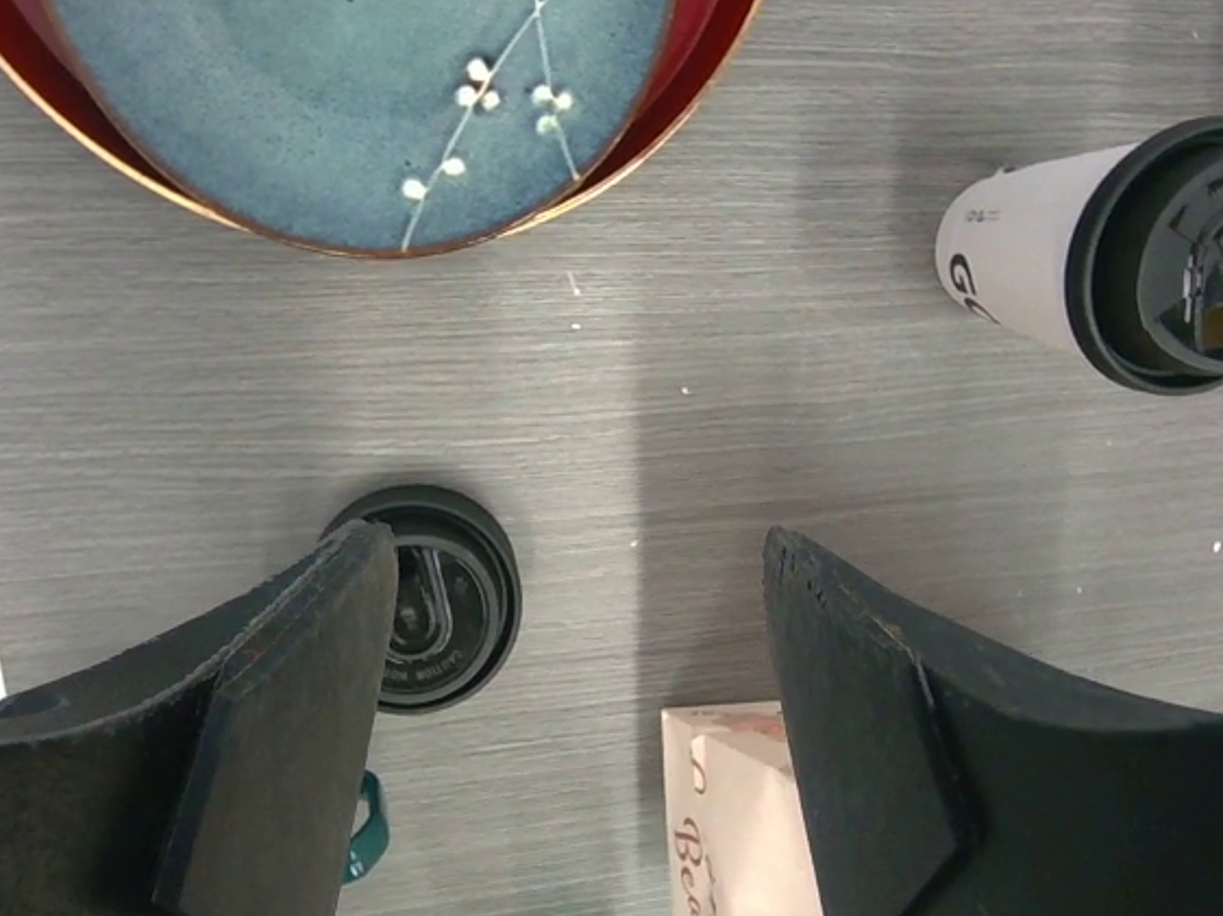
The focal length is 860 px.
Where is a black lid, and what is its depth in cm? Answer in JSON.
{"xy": [1182, 244], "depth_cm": 26.0}
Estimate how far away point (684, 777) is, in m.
0.399
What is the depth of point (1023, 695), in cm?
7.5
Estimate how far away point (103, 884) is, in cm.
6.3
